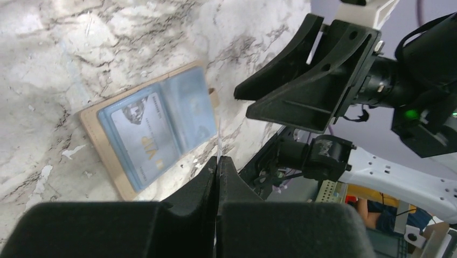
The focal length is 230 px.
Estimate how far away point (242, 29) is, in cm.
36.2
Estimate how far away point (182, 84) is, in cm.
26.8
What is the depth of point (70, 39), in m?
0.180
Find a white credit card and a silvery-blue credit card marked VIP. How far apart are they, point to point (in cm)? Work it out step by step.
White credit card: at (143, 128), depth ~ 23.4 cm
Silvery-blue credit card marked VIP: at (157, 123), depth ~ 24.8 cm
Gap in the image plane ~ 1.1 cm
Depth gap = 24.8 - 23.4 = 1.4 cm
Straight-line distance = sqrt(gap in the image plane**2 + depth gap**2) = sqrt(1.1**2 + 1.4**2) = 1.8 cm
